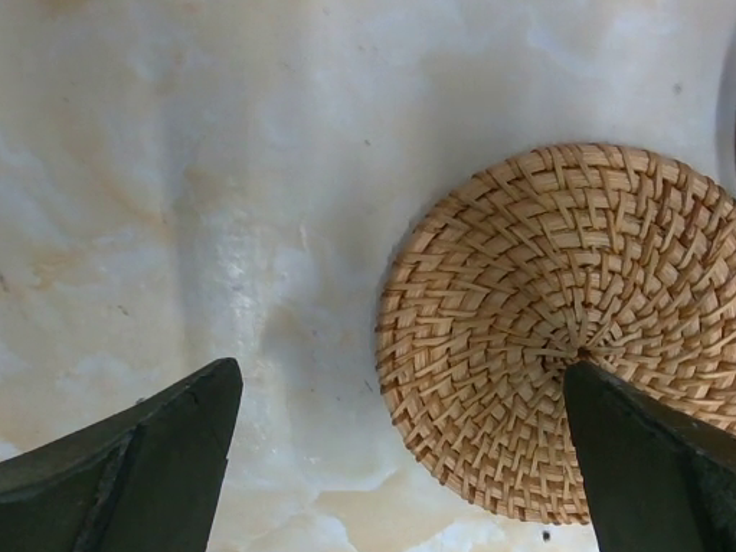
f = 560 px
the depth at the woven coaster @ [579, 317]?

It's about 143 millimeters away.

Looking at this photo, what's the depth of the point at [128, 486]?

92 millimeters or so.

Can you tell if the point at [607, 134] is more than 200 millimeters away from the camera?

nope

